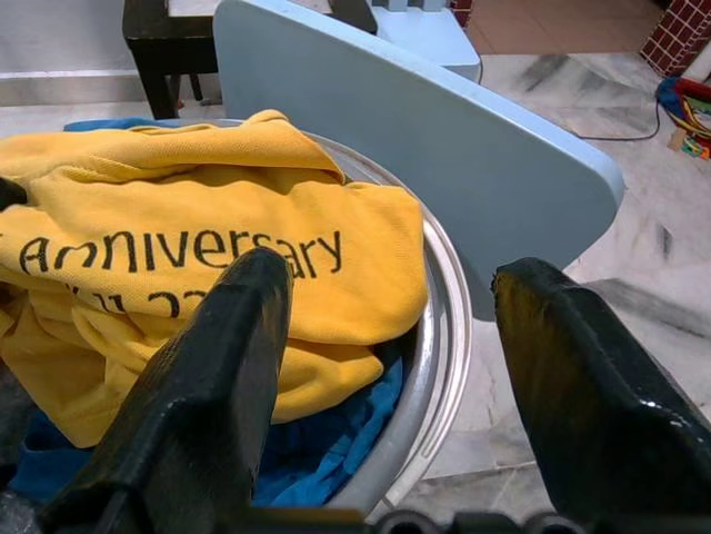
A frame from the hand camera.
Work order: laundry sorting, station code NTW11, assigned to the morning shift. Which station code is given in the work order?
The station code is NTW11.
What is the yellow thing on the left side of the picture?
A piece of yellow fabric with printed lettering
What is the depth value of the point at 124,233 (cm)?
20.9cm
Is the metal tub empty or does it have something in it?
Filled with clothes
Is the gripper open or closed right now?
Open
